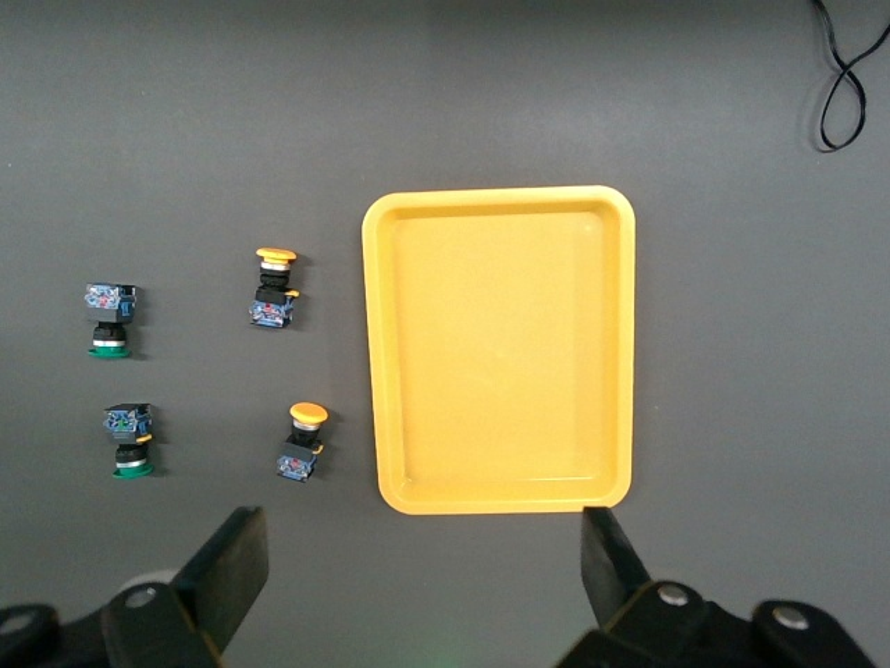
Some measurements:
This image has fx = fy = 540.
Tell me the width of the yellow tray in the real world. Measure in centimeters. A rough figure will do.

~26 centimetres.

